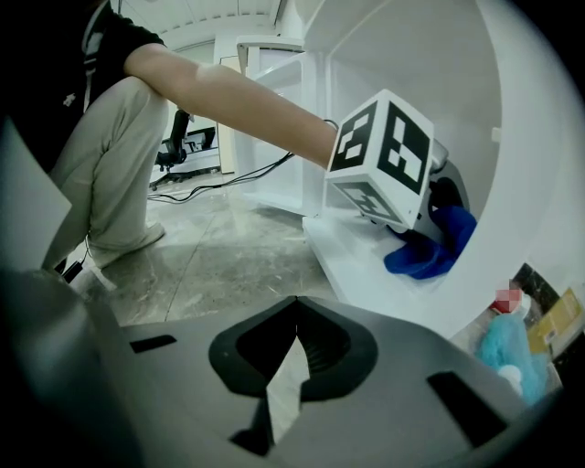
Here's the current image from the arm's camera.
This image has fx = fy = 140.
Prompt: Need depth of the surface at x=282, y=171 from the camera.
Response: 0.35 meters

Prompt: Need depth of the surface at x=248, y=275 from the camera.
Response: 0.23 meters

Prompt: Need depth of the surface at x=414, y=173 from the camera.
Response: 0.08 meters

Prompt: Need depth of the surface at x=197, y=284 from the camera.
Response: 0.21 meters

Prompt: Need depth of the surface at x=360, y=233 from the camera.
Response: 0.21 meters

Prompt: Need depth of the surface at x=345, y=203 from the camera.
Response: 0.27 meters

